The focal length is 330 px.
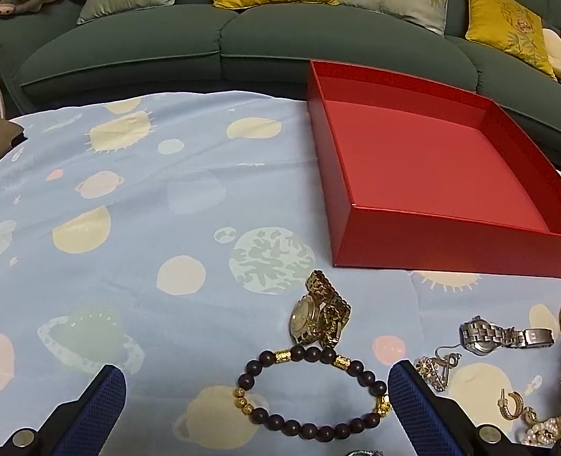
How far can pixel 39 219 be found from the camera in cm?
21.2

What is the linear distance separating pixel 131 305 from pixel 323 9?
104.6 centimetres

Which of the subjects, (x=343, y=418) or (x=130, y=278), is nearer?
(x=343, y=418)

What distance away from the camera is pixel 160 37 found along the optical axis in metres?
0.743

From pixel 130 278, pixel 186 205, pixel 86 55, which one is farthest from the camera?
pixel 86 55

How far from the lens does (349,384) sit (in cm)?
14.7

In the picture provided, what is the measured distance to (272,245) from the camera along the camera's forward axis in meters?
0.206

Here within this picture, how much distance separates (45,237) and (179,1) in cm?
121.7

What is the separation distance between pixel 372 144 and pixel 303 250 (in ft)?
0.499

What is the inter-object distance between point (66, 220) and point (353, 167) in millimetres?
234

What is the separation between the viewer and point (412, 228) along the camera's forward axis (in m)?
0.169

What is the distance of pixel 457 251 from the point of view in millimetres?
183

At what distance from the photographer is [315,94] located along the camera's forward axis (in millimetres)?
283

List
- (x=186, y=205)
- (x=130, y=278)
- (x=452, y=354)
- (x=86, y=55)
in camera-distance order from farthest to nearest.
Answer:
1. (x=86, y=55)
2. (x=186, y=205)
3. (x=130, y=278)
4. (x=452, y=354)

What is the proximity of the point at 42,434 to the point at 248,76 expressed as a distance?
87.8 centimetres

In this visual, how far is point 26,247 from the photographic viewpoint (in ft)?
0.631

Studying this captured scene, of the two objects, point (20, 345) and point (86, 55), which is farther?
point (86, 55)

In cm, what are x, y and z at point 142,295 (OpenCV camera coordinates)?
(-8.0, 3.7, 17.5)

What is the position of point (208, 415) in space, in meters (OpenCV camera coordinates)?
(-0.033, 0.087, 0.132)

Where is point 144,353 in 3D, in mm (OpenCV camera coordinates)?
(-70, 64, 150)

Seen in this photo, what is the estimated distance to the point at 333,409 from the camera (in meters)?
0.138

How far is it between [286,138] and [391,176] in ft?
0.327
